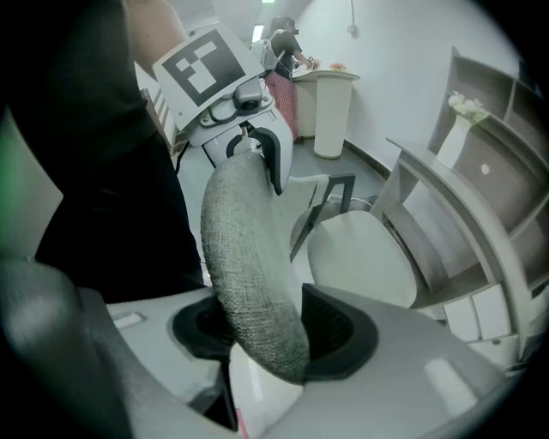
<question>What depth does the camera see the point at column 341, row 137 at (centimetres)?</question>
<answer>Roughly 104 cm.</answer>
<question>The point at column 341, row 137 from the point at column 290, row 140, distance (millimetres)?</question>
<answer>Roughly 1278 mm.</answer>
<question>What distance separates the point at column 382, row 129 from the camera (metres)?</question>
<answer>Roughly 0.79 m.</answer>
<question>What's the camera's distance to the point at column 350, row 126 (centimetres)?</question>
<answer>Roughly 116 cm.</answer>
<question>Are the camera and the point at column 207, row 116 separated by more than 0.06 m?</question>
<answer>Yes.</answer>
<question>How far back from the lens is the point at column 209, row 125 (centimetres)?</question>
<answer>Roughly 12 cm.</answer>
